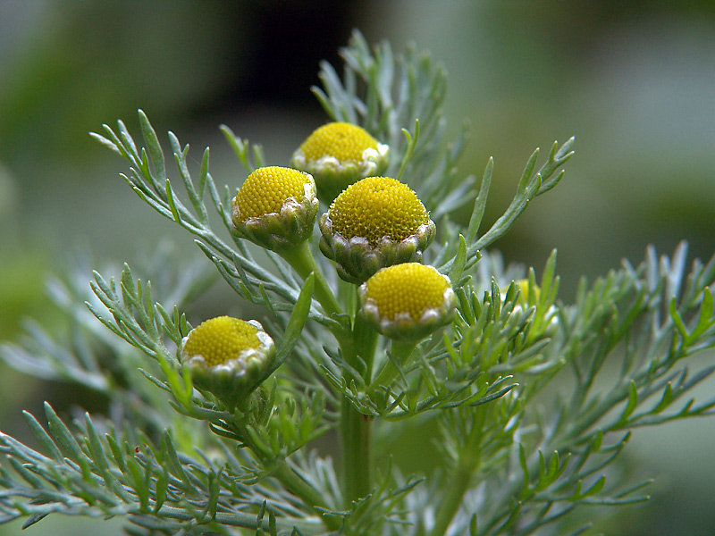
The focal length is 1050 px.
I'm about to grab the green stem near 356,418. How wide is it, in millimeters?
It measures about 2 millimeters.

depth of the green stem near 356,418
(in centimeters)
Estimated at 7.6 centimeters.

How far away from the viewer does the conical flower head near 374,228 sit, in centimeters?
It's 6.9 centimeters away.

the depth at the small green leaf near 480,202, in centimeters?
I'd say 6.9 centimeters.

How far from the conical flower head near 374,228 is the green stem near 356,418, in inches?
It comes to 0.6 inches.

